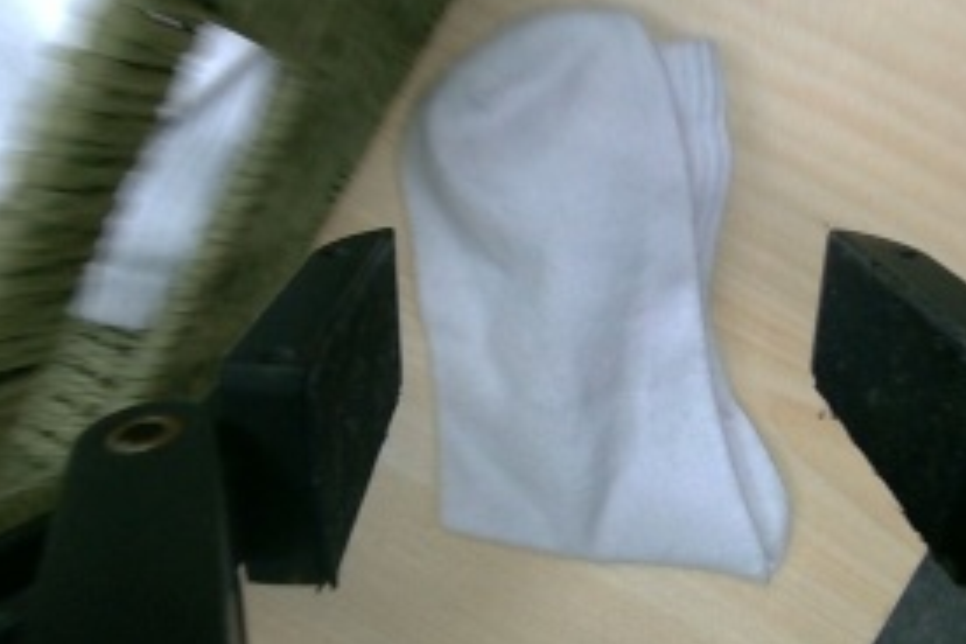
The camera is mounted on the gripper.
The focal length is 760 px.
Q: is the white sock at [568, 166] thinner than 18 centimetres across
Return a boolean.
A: True
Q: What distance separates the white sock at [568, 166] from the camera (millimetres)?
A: Approximately 199 millimetres.
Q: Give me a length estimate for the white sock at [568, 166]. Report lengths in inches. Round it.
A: Approximately 6 inches.
